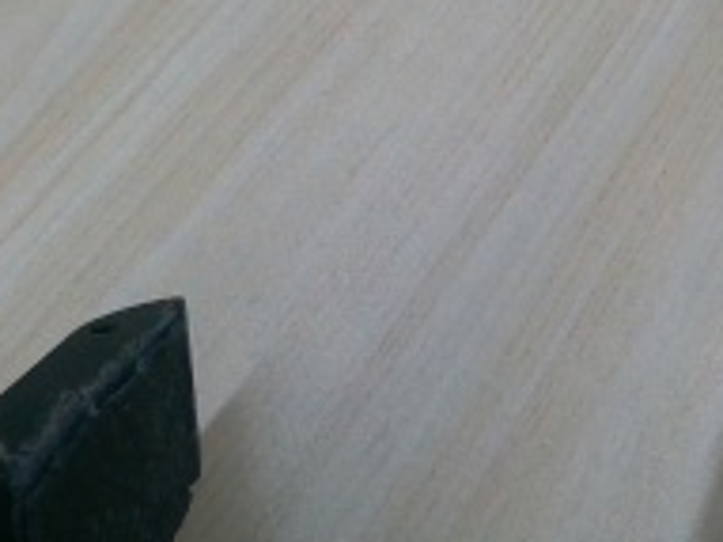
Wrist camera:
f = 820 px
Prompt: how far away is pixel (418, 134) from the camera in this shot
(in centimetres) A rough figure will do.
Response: 13 centimetres

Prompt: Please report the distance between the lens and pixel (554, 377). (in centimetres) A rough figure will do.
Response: 11 centimetres

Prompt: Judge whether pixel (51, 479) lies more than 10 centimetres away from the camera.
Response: no

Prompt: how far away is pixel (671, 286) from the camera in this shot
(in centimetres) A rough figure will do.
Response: 11 centimetres

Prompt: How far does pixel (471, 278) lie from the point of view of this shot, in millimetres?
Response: 115 millimetres

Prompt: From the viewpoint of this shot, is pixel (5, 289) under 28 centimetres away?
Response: yes

